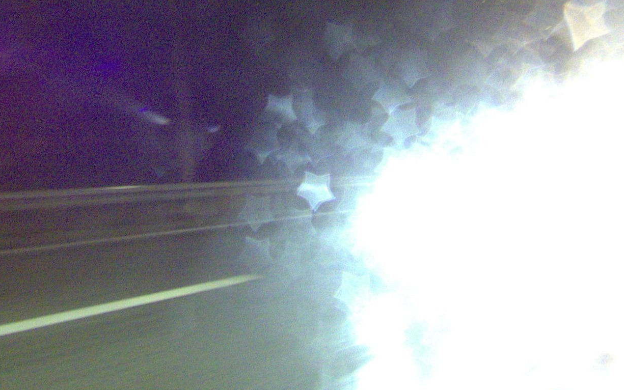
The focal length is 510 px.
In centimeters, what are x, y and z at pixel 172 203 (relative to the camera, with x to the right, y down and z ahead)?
(-332, 21, 1176)

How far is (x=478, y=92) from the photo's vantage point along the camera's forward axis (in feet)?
198

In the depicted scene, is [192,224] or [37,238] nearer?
[37,238]

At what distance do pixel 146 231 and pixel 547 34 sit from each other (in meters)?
29.7

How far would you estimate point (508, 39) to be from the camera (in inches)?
1262

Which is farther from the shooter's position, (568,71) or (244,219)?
(568,71)

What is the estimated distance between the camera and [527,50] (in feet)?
103

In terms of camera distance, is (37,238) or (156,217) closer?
(37,238)

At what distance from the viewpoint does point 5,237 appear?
788 centimetres

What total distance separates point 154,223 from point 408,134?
50.3 ft

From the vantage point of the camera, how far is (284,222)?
1077 cm

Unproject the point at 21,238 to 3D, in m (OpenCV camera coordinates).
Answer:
(-4.78, 0.70, 7.96)

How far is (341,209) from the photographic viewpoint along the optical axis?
12.5m

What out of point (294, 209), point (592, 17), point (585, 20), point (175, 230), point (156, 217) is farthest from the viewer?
point (585, 20)

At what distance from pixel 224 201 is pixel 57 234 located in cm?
558

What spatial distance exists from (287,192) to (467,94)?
42.8m

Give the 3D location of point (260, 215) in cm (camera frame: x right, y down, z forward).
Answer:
(-112, 41, 1083)

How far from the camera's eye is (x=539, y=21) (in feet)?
102

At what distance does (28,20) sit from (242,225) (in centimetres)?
586

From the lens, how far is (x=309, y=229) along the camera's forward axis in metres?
9.68

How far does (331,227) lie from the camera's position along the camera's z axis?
392 inches

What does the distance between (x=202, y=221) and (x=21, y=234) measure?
127 inches

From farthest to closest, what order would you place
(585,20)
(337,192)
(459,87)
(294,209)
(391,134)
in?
(459,87) > (585,20) > (391,134) > (337,192) > (294,209)
